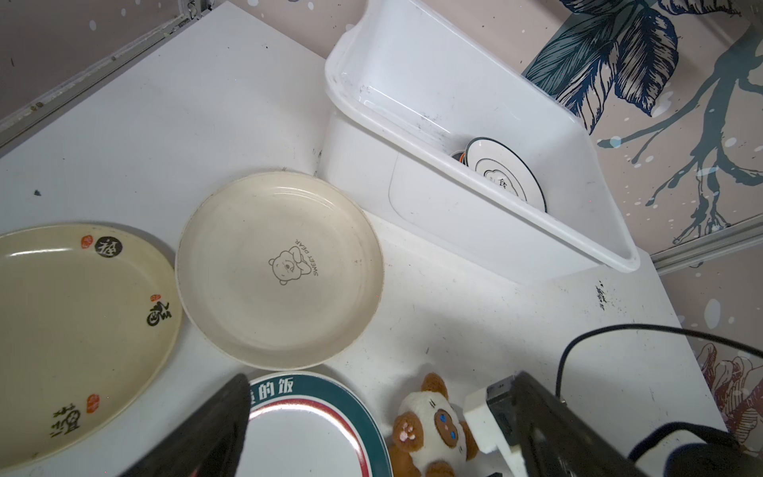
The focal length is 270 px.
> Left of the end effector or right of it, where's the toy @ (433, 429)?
Right
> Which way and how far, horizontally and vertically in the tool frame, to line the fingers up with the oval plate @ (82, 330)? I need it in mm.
219 millimetres left, 62 millimetres down
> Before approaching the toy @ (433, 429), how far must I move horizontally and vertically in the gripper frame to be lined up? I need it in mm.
50 millimetres right, 170 millimetres down
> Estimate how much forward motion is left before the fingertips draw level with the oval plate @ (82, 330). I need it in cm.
8.8 centimetres
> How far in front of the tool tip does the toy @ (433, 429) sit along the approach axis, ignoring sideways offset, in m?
0.080 metres
